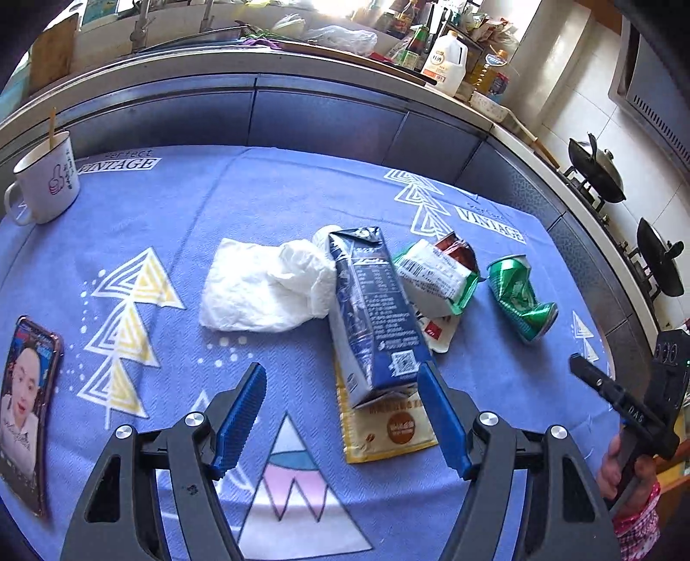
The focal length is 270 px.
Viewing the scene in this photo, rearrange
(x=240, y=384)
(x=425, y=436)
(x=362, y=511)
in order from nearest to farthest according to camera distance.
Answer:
(x=240, y=384) → (x=362, y=511) → (x=425, y=436)

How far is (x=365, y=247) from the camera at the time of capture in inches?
7.26

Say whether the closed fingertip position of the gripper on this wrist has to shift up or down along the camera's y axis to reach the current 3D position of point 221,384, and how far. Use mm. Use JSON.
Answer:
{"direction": "down", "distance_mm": 22}

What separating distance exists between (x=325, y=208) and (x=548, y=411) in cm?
34.3

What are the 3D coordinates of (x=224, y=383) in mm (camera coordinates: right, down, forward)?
(-75, 56, 153)

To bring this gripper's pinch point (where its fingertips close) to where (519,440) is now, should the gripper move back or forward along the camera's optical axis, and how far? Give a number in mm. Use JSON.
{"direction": "back", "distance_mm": 67}

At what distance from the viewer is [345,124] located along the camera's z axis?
20.38 inches

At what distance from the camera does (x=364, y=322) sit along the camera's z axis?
0.489ft

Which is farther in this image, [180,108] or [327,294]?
[180,108]

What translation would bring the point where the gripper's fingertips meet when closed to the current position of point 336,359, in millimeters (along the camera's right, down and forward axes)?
(-3, 10, 56)

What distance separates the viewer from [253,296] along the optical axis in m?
0.183

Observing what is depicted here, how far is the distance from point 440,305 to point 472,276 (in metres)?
0.057

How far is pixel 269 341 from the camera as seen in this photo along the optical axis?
17.9 cm

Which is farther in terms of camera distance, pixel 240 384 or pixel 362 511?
pixel 362 511

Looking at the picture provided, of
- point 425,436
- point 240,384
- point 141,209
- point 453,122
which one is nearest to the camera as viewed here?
point 240,384

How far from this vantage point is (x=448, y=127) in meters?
0.632

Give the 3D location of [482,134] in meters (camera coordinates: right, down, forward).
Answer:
(0.488, -0.559, 0.691)

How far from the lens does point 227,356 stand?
0.537 feet

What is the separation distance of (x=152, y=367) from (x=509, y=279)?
33.9 centimetres

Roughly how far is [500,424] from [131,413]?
197 millimetres

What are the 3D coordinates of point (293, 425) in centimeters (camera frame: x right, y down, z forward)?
(-3.0, 8.2, 15.3)

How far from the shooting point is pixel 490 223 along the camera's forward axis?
0.387 metres

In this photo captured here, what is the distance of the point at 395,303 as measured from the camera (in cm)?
15.9

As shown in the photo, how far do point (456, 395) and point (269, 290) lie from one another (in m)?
0.146

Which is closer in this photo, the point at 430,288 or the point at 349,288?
the point at 349,288

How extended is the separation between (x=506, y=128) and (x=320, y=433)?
1128 mm

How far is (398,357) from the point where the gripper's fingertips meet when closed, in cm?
3.2
